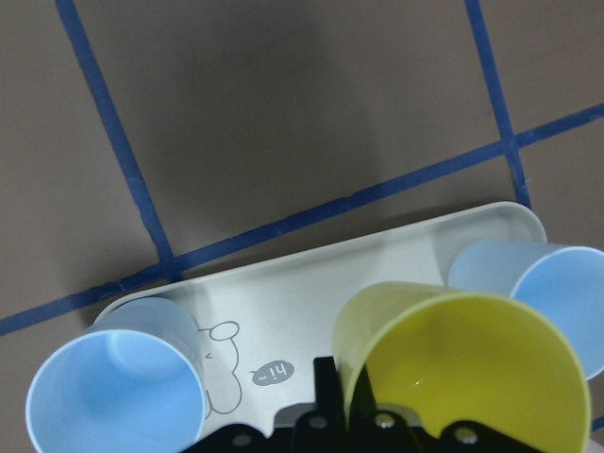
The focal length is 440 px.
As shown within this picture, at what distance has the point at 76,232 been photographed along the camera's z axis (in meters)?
0.254

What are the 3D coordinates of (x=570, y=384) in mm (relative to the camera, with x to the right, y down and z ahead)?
(91, 55, 149)

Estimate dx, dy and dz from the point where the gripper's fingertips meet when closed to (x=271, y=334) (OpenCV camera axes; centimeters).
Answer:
(-3.4, 1.2, 12.1)

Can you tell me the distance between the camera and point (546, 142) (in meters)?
0.298

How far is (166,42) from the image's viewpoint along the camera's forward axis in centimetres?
24.7

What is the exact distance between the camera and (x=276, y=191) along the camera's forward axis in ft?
0.889

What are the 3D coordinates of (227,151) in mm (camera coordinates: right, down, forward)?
(-47, -45, 262)

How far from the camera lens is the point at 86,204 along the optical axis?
0.830ft

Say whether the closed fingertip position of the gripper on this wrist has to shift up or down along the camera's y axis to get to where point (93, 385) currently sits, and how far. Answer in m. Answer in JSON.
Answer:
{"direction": "down", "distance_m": 0.025}

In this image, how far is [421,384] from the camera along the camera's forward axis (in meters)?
0.203

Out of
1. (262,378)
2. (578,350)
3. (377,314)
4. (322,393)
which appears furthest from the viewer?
(262,378)

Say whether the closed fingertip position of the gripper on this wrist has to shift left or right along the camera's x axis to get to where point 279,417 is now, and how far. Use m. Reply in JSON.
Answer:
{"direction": "left", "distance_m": 0.019}

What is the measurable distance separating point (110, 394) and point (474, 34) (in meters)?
0.303

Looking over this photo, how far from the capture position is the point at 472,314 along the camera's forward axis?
0.180 metres

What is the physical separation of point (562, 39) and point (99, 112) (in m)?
0.296

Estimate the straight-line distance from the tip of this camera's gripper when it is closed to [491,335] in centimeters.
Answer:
6.6

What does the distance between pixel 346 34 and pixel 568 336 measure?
22.0 cm

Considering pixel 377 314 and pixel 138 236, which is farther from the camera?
pixel 138 236

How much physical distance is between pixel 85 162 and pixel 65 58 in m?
0.057

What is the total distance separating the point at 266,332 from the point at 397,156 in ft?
0.464

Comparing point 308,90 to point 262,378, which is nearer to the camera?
point 308,90

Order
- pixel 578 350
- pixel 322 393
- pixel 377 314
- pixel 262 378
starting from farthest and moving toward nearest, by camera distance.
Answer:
pixel 262 378 > pixel 578 350 > pixel 377 314 > pixel 322 393

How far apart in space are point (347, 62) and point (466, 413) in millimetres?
201

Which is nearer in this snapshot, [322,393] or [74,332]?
[322,393]

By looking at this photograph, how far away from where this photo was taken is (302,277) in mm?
279

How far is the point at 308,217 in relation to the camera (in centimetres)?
27.7

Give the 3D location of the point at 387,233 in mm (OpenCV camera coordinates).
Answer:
(53, 5, 283)
